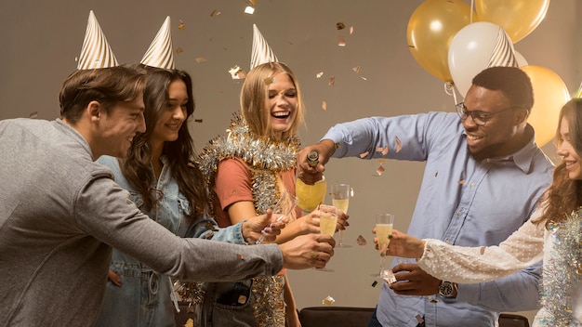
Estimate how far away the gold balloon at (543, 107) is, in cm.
245.9
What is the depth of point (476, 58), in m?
2.54
